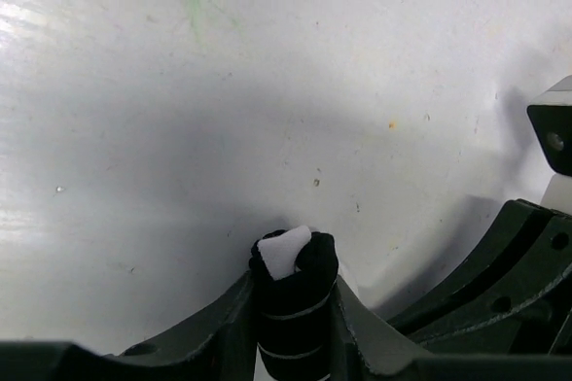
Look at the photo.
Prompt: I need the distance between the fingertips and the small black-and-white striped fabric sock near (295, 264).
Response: 1.7 cm

